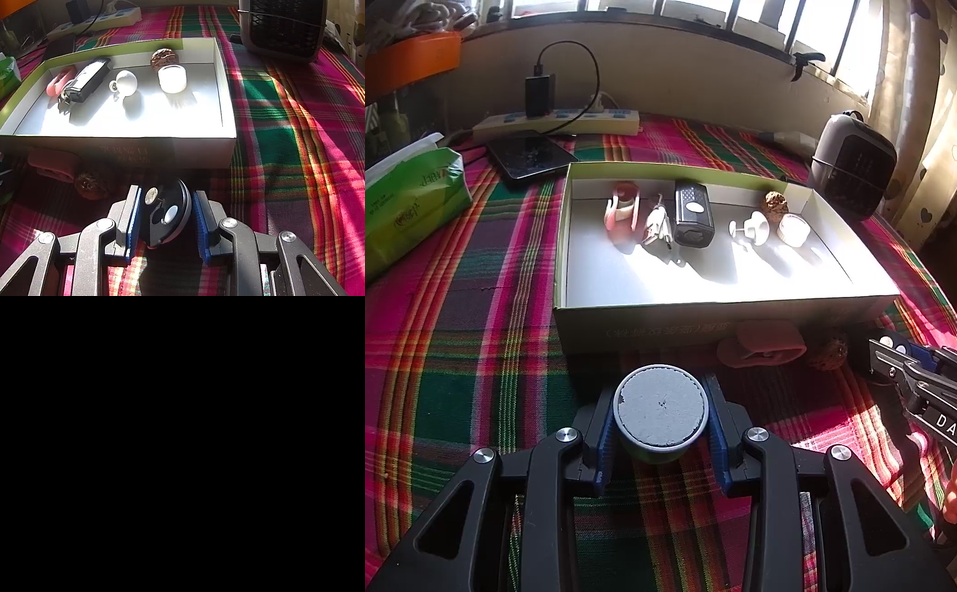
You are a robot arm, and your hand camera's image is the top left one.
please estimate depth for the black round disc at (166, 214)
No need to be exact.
Roughly 10 cm from the viewpoint.
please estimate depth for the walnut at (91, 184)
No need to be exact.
Roughly 11 cm from the viewpoint.
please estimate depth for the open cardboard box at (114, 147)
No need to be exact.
Roughly 12 cm from the viewpoint.
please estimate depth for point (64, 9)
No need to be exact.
Roughly 42 cm from the viewpoint.
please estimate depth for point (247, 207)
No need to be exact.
Roughly 12 cm from the viewpoint.
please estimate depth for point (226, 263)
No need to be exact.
Roughly 7 cm from the viewpoint.
